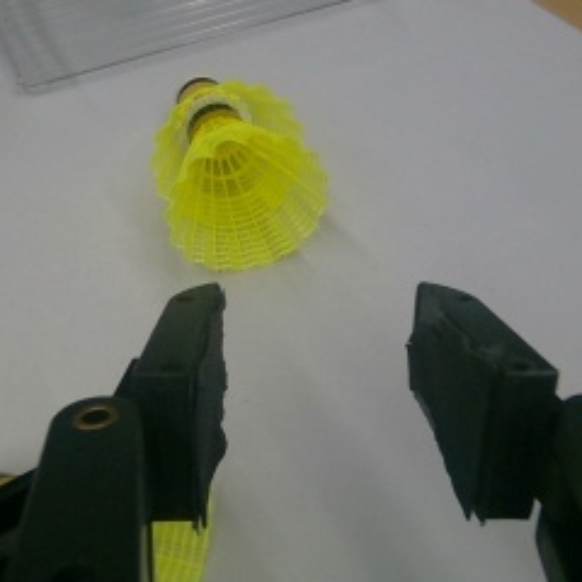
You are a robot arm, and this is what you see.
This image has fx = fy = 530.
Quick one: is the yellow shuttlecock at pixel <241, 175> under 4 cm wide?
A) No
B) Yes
A
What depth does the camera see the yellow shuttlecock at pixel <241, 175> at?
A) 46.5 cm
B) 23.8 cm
B
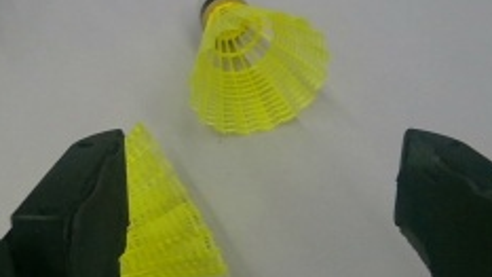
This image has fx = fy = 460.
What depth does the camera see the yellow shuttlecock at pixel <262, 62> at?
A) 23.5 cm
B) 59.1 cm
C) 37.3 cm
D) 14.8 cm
A
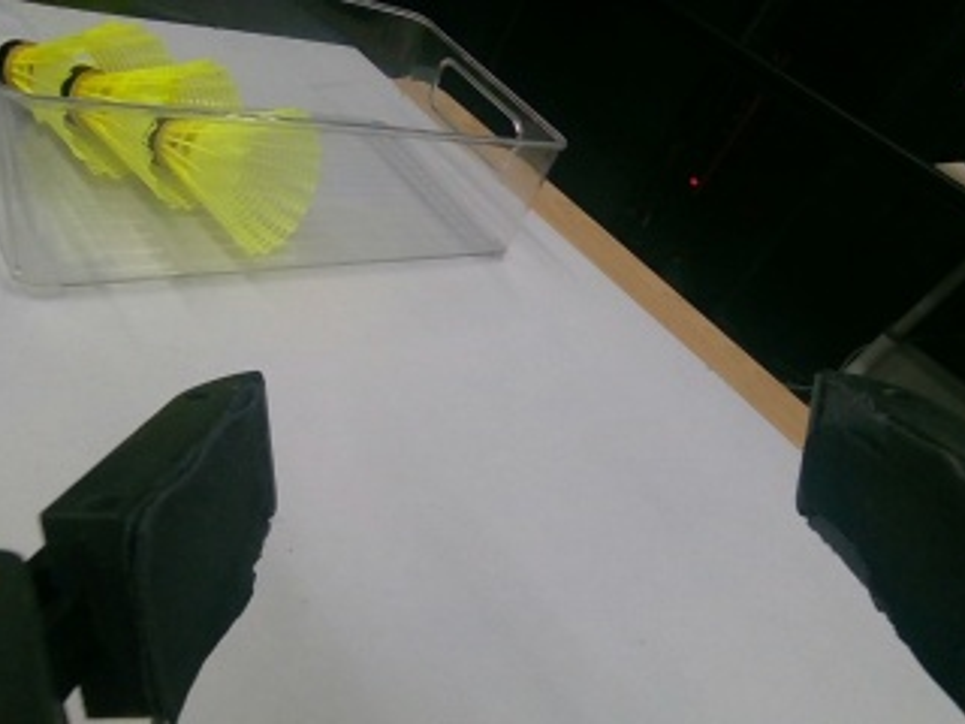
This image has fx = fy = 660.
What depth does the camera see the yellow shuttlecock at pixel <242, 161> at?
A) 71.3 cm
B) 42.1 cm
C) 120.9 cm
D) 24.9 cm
D
